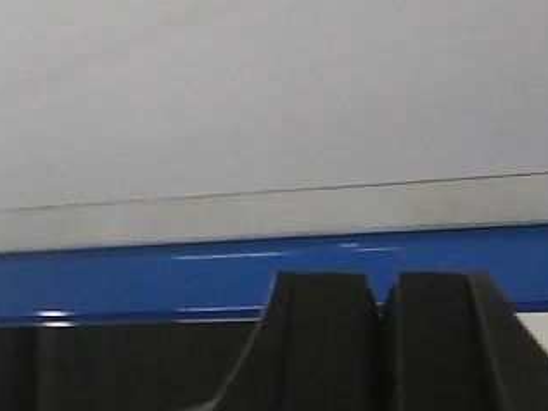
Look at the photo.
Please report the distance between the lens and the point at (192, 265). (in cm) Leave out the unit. 45.0
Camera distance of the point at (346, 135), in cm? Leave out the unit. 43.9
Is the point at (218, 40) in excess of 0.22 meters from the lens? Yes
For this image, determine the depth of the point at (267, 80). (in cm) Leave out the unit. 46.2
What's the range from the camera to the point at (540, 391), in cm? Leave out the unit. 8.8
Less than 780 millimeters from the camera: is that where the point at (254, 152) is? Yes
